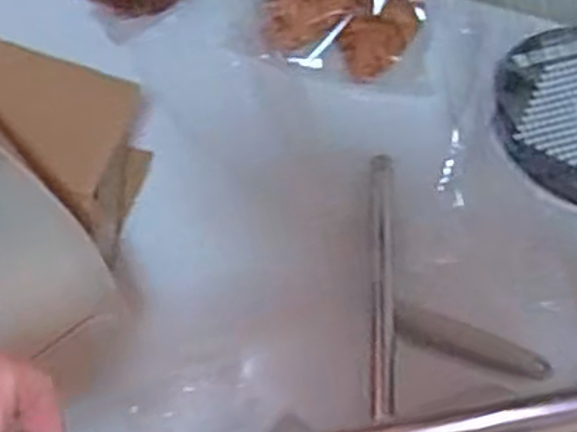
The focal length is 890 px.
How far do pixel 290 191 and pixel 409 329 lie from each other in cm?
14.9

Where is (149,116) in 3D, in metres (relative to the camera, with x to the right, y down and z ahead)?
(-0.116, -0.083, 0.741)

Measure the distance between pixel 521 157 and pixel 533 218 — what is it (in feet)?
0.176

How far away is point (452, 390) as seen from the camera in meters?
0.630

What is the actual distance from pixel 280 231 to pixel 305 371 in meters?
0.115

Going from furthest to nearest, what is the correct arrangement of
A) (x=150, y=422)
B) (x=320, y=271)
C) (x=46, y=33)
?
1. (x=46, y=33)
2. (x=320, y=271)
3. (x=150, y=422)

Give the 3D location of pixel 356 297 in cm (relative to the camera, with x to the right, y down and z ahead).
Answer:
(5.1, 6.1, 67.7)

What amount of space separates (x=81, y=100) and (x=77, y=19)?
0.155 meters

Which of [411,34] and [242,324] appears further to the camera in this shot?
[411,34]

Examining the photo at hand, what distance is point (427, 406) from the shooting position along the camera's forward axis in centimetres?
62.3

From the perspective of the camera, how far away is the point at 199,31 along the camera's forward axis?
30.07 inches

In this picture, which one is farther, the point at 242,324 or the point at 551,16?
the point at 551,16

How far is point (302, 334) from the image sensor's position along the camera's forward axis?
2.197 ft

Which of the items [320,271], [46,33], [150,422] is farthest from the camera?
[46,33]

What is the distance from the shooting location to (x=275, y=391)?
0.650 meters

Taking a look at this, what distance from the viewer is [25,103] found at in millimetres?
637

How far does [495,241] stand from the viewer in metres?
0.697

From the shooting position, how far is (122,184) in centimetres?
70.6

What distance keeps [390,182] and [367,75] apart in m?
0.108

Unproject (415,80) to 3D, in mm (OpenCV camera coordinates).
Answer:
(108, -115, 769)

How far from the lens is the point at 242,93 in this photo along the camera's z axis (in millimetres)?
751

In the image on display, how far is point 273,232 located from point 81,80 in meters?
0.190
